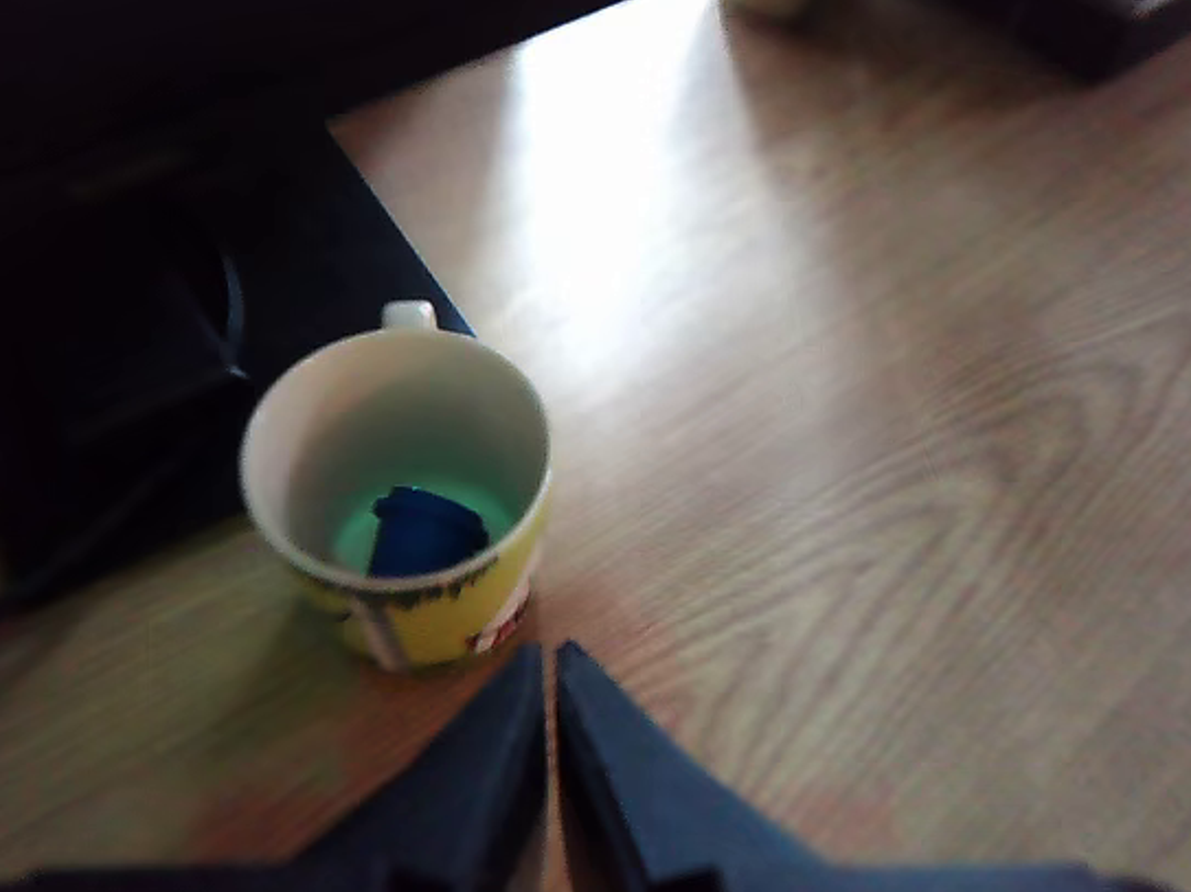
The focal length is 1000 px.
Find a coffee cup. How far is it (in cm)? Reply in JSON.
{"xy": [395, 494], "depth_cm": 30.4}
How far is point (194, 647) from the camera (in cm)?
31.5
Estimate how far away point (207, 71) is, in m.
0.259
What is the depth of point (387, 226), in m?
0.407
